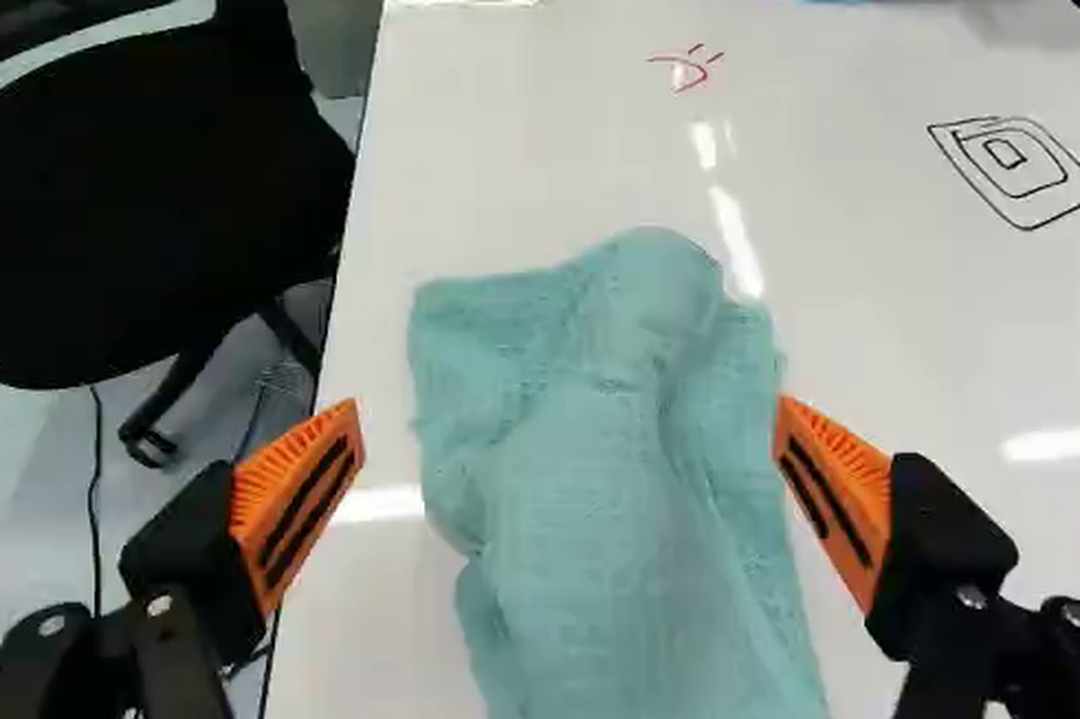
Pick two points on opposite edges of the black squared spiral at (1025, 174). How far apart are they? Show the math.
Real span ≈ 8.8 cm
Opposite edges: (970, 119), (1065, 214)
Span in the image = √((1065 - 970)² + (214 - 119)²) = 134 px
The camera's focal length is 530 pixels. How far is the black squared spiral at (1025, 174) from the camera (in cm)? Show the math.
Depth = focal length · real span / span in the image = 530 · 8.8 / 134 = 34.8 cm
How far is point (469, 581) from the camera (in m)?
0.198
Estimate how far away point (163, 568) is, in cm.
10.1
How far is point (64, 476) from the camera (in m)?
0.965
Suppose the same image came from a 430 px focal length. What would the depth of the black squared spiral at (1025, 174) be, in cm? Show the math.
Depth = focal length · real span / span in the image = 430 · 8.8 / 134 = 28.2 cm
